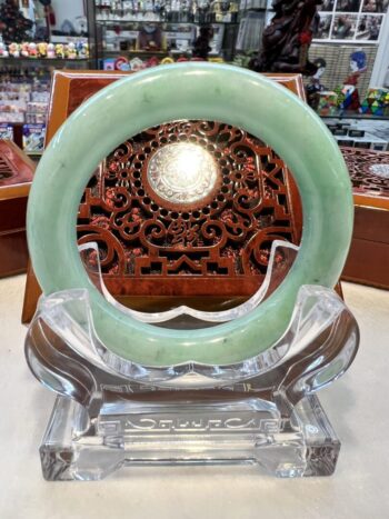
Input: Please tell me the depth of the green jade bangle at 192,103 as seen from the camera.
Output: 15.6 centimetres
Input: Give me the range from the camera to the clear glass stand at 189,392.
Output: 17.2 centimetres
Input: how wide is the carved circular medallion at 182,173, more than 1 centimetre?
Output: yes
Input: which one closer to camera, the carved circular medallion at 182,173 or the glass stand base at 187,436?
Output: the glass stand base
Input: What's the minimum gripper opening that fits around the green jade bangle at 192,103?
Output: 7.2 centimetres
